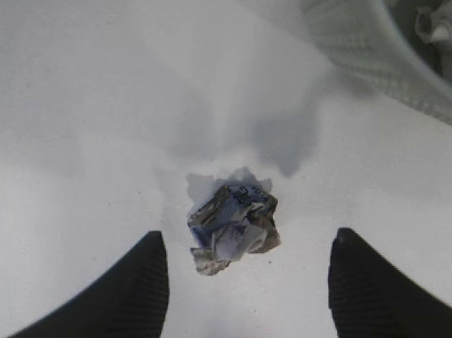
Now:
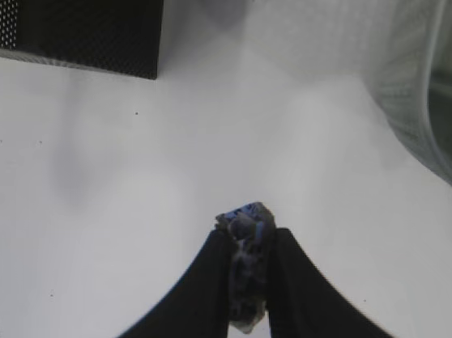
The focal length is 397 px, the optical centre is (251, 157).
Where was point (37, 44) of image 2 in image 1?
moved
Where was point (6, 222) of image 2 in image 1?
out of view
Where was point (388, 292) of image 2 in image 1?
[297, 252]
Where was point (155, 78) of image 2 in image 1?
out of view
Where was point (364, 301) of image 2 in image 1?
[269, 264]
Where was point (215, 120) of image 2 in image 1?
[65, 15]
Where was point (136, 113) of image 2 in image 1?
out of view
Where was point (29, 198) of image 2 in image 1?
out of view
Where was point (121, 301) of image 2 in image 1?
out of view
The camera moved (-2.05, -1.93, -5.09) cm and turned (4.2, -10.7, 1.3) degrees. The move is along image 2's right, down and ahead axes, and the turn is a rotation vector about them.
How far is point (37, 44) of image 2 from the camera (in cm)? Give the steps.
In image 1: it moved, so can't triangulate
Depth by eye ≈ 10.7 cm
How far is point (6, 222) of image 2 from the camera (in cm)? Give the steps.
In image 1: out of view, so can't triangulate
Depth by eye ≈ 22.1 cm
